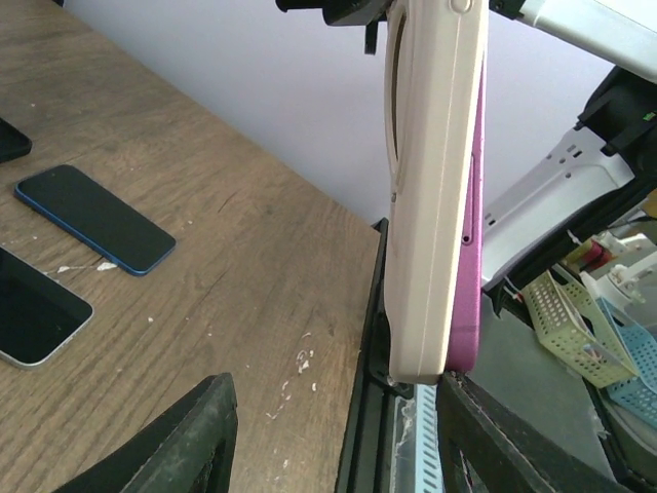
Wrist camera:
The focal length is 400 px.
Q: Follow the gripper's pointing line: does it get within 2.2 cm of the cream case at pixel (431,185)? Write 1 for yes and 0 for no.
A: 0
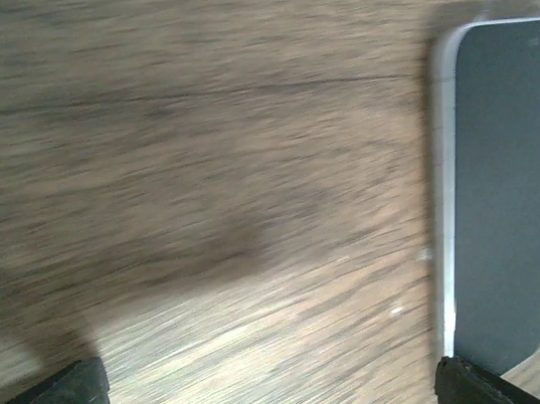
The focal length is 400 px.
Q: Follow the gripper's pointing line: does it get within 3.9 cm of the black-screened phone at pixel (500,186)? Write 1 for yes and 0 for no.
A: 0
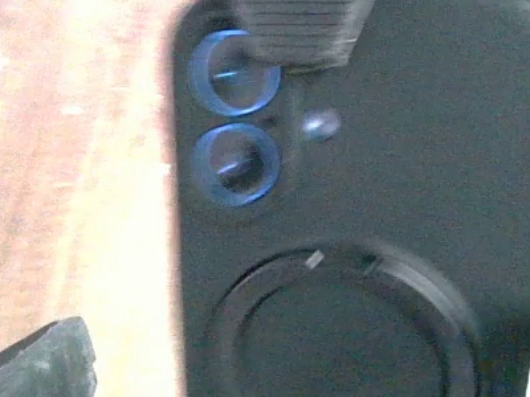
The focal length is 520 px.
Q: Follow the gripper's pointing line: does it get within 1.6 cm of the black phone case at pixel (415,170)? Write 1 for yes and 0 for no.
A: 0
